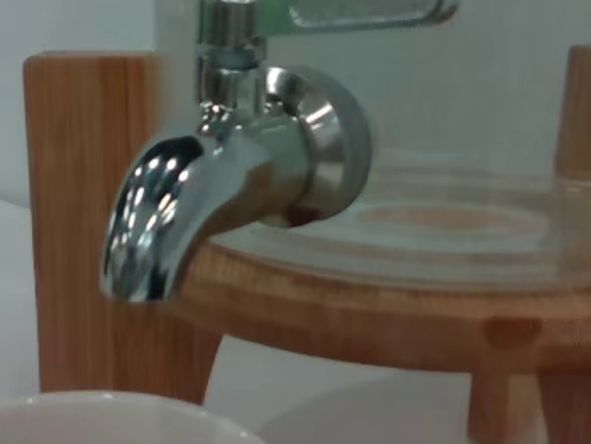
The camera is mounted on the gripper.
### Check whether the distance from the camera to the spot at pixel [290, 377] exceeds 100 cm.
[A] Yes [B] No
B

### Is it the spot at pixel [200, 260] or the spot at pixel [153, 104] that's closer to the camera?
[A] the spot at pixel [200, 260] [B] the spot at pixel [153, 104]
A

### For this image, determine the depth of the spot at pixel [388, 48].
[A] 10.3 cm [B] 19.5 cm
B

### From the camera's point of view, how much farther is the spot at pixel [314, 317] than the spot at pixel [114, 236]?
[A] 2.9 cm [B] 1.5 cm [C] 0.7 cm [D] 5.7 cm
A

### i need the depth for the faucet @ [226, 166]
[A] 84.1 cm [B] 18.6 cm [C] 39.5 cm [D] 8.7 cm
B

